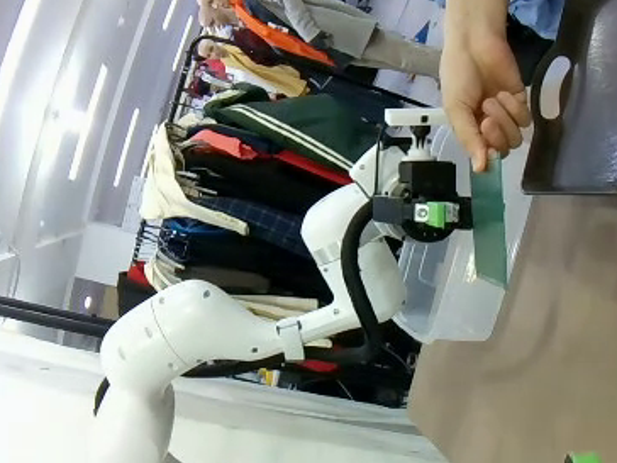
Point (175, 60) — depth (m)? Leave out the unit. 5.891
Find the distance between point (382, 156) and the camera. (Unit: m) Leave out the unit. 0.706
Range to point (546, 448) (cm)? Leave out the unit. 64.8
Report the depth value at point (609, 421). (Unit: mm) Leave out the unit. 557
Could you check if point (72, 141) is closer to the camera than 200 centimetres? no
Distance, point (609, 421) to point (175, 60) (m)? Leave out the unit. 5.899
